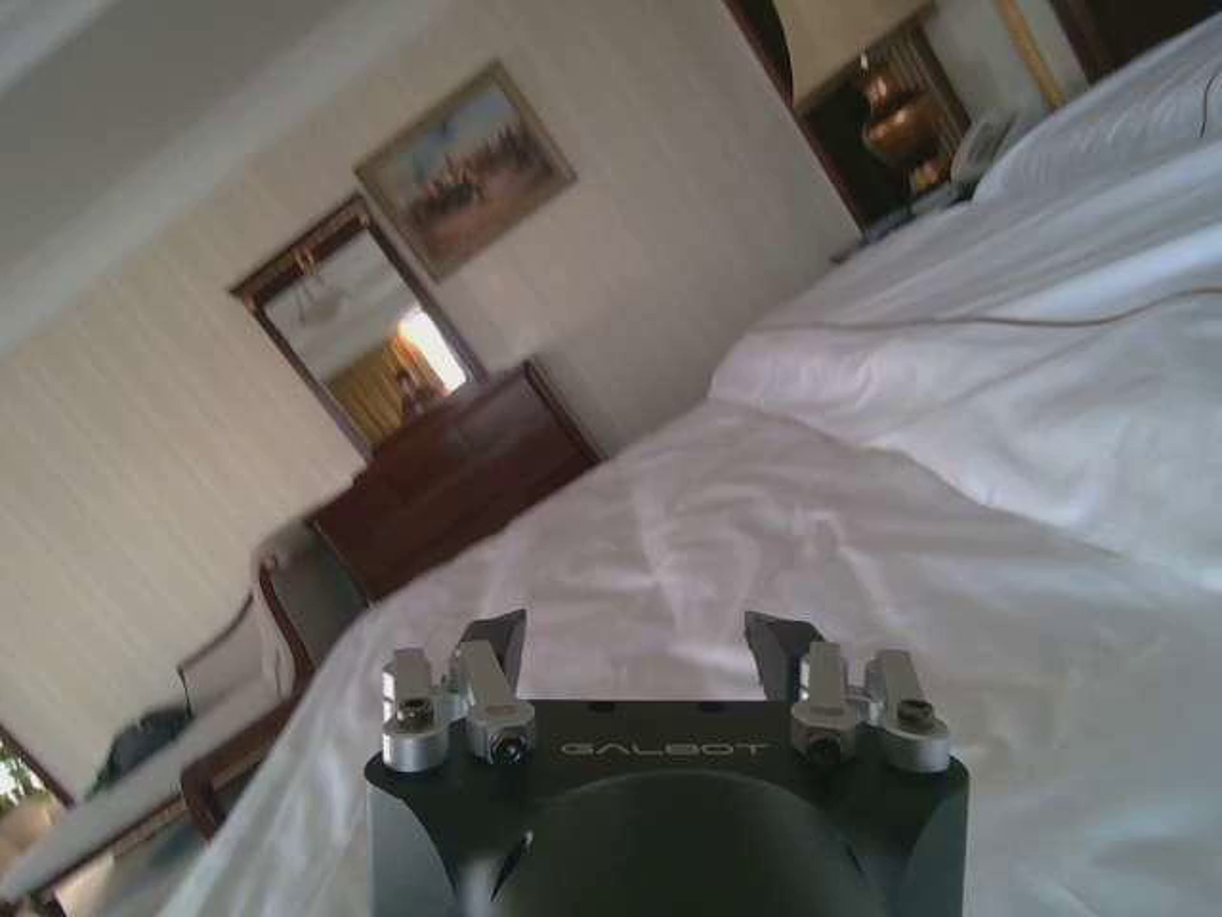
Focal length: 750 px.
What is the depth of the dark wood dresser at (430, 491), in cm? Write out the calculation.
Real size ≈ 113.8 cm
Edge pixels: (338, 555), (559, 405)
Apparent size = sqrt((559 - 338)^2 + (555 - 405)^2) = 267 px
Distance = focal length * real size / apparent size = 750 * 113.8 / 267 = 319.7 cm
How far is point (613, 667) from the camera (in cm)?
70.9
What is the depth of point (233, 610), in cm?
365.4
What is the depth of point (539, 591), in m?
1.036
